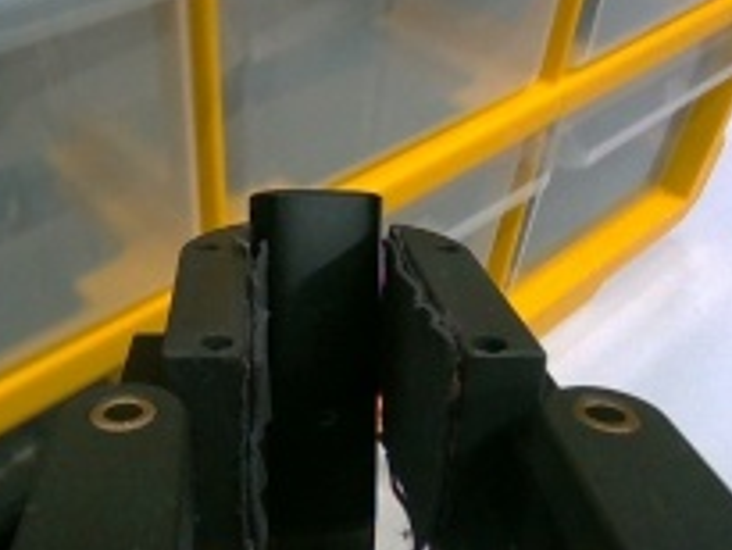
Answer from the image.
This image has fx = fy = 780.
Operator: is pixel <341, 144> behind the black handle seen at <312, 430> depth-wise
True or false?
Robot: true
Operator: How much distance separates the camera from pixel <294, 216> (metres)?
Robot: about 0.092 metres
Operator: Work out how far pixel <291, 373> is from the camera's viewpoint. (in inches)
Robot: about 3.6 inches
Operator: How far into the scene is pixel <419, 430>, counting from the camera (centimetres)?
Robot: about 8.3 centimetres
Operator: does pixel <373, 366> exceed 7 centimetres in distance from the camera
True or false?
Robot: true
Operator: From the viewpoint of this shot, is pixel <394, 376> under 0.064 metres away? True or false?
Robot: false
